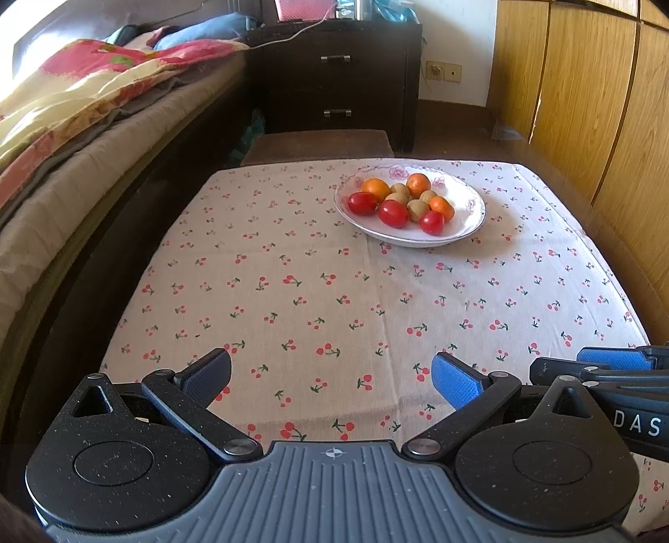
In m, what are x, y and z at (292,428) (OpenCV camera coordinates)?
(-0.030, 0.106, 0.209)

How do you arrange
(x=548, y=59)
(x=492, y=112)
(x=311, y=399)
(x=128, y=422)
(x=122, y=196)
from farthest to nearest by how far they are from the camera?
(x=492, y=112), (x=548, y=59), (x=122, y=196), (x=311, y=399), (x=128, y=422)

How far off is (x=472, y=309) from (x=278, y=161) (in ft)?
1.333

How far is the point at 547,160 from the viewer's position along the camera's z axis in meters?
0.853

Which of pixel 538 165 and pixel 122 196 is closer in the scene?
pixel 122 196

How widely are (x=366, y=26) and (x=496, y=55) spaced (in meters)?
0.710

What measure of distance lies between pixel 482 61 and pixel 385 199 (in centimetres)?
130.8

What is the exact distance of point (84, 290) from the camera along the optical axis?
0.830 ft

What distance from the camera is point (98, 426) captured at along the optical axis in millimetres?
55

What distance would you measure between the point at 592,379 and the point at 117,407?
0.174m

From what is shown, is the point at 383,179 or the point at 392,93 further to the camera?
the point at 392,93

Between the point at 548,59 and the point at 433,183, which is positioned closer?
the point at 433,183

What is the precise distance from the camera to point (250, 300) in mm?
295

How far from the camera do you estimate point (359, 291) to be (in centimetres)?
30.1

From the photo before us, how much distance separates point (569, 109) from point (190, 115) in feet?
3.472

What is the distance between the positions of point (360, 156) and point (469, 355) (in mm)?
401

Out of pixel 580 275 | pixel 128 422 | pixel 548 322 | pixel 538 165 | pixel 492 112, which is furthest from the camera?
pixel 492 112

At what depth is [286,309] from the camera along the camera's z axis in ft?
0.942

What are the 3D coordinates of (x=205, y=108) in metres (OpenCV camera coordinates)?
(-0.290, -0.395, 0.590)

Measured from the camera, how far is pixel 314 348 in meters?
0.258

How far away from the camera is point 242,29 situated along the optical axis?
73.5 cm

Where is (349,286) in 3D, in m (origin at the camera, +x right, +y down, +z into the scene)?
(0.016, 0.004, 0.306)

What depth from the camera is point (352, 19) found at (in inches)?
29.37
